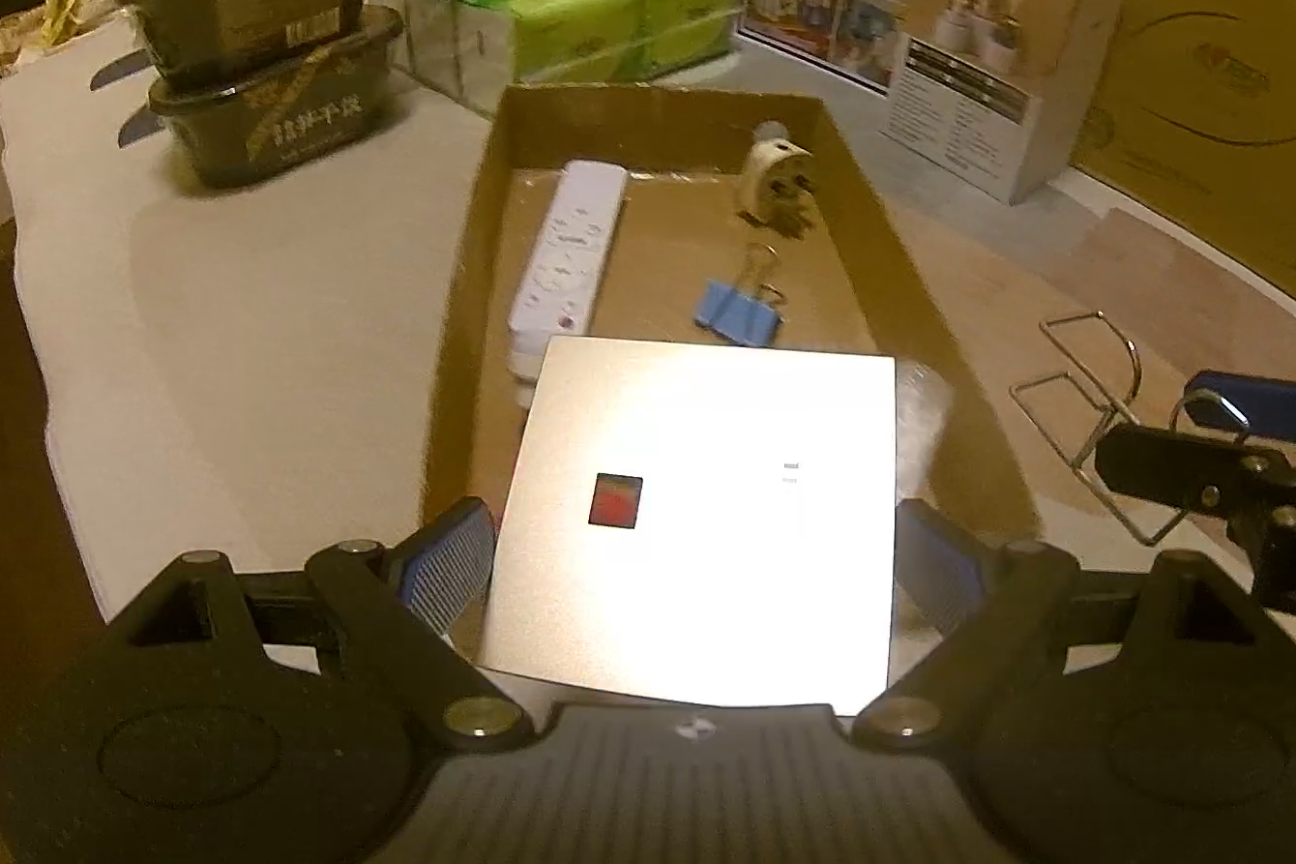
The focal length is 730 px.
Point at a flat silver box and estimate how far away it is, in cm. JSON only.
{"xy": [704, 513], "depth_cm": 14.8}
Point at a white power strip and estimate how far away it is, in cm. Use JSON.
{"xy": [567, 253], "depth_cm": 39.0}
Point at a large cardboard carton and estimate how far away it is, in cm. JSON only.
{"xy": [1273, 39], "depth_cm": 40.1}
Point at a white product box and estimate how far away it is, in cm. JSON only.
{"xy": [1004, 49], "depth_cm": 46.1}
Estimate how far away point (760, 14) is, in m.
0.687
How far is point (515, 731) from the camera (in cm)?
5.8
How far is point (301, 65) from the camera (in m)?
0.421
